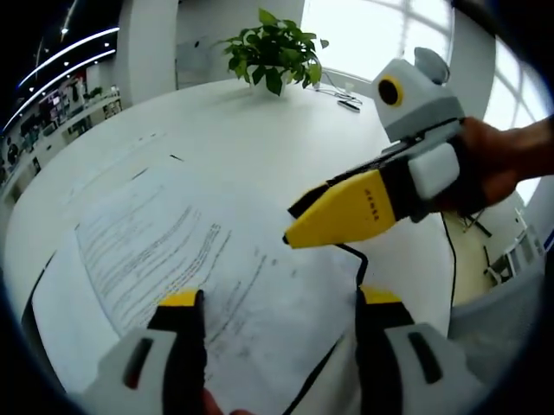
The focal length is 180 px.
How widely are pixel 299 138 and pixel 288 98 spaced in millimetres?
393

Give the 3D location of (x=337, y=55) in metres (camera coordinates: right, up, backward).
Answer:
(0.672, 1.765, -1.488)

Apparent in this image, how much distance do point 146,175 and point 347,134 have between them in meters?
0.430

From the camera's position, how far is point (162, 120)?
38.5 cm

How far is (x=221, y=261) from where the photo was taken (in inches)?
5.47

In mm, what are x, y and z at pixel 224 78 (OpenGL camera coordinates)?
(-822, 1952, -2156)

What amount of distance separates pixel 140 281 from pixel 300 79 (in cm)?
77.6

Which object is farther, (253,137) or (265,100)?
(265,100)

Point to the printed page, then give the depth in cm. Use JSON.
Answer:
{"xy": [174, 251], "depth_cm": 13.8}

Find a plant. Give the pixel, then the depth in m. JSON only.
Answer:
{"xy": [273, 52], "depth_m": 0.443}

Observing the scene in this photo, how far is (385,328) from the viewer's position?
0.061m

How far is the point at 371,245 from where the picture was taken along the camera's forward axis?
18.0 centimetres

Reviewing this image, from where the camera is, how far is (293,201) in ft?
0.695

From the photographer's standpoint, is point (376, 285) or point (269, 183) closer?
point (376, 285)

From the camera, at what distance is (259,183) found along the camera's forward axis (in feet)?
0.751

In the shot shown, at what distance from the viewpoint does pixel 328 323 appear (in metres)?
0.110

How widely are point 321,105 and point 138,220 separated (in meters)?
0.689

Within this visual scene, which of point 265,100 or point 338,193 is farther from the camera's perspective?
point 265,100

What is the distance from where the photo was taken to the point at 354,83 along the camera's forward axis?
1.596 m
